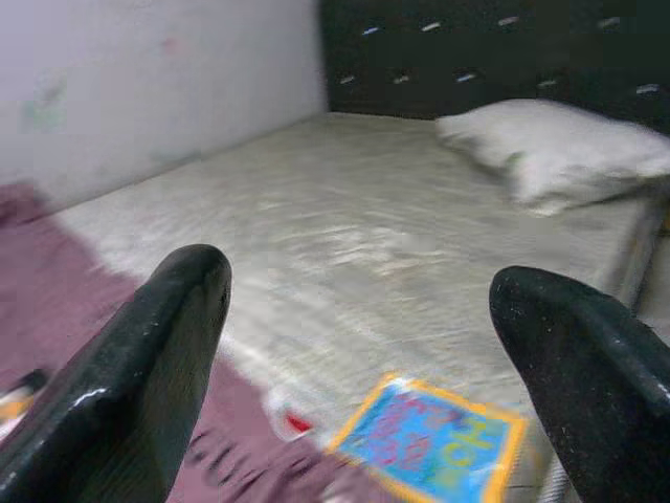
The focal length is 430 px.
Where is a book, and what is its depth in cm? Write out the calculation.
Position in the image: (428, 439)
Edge pixels: (348, 419), (512, 474)
Span in the image = sqrt((512 - 348)^2 + (474 - 419)^2) = 173 px
Real span ≈ 19.1 cm
Distance = focal length * real span / span in the image = 430 * 19.1 / 173 = 47.5 cm
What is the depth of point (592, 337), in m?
0.068
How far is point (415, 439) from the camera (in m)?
0.492
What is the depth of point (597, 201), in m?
0.956
